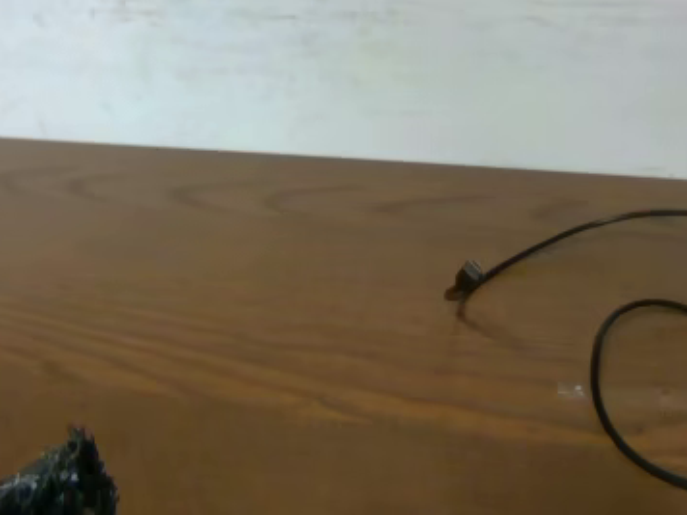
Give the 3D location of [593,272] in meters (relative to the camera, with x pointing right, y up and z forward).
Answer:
(0.181, -0.011, 0.438)

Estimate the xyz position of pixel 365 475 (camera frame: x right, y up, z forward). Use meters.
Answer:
(0.011, -0.105, 0.304)

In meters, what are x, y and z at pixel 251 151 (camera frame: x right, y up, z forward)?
(-0.096, 0.113, 0.674)

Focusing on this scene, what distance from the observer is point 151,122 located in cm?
69.1

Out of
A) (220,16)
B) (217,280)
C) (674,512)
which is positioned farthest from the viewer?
(220,16)

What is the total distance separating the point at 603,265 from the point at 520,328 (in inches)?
4.17

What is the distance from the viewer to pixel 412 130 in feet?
2.008

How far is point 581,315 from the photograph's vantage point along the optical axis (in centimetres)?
39.7

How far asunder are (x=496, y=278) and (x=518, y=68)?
22.4 cm

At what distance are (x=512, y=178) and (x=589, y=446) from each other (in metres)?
0.327

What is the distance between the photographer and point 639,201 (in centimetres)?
52.8

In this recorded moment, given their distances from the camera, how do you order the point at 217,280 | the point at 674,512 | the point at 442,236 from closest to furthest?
the point at 674,512, the point at 217,280, the point at 442,236

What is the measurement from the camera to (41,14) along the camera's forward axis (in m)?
0.663

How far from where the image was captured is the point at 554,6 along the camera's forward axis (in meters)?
0.519

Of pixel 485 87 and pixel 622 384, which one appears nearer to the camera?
pixel 622 384

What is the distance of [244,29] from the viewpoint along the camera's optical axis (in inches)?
24.01

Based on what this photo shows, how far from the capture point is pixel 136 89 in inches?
26.61

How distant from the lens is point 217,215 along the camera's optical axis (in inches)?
21.52

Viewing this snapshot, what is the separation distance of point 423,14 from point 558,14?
0.118 meters

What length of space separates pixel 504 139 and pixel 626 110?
0.369 ft

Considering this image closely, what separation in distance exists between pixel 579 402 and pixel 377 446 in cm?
11.4

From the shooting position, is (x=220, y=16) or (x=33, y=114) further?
(x=33, y=114)
